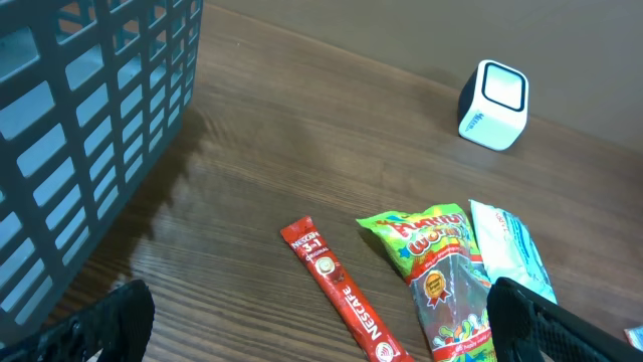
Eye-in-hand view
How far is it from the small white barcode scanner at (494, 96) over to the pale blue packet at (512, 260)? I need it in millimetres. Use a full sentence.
A string stretched from the small white barcode scanner at (494, 96) to the pale blue packet at (512, 260) would measure 275 millimetres.
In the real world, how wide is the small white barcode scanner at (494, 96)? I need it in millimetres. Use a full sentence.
The small white barcode scanner at (494, 96) is approximately 109 millimetres in width.
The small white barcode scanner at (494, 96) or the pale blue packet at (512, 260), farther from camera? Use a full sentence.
Of the small white barcode scanner at (494, 96) and the pale blue packet at (512, 260), the one farther from the camera is the small white barcode scanner.
